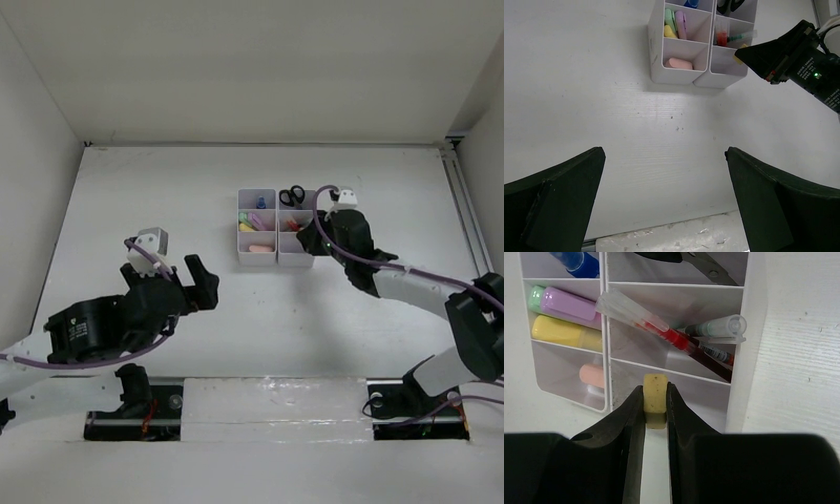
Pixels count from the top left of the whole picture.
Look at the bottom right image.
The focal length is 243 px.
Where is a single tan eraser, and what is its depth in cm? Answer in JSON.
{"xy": [654, 385], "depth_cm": 13.3}
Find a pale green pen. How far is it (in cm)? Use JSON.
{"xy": [713, 326], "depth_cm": 14.5}
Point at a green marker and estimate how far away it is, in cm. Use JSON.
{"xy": [534, 297], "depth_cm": 21.1}
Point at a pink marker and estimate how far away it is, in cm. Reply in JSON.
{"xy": [569, 305], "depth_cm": 20.5}
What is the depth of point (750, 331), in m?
0.150
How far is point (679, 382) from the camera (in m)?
0.244
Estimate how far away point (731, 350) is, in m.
0.229
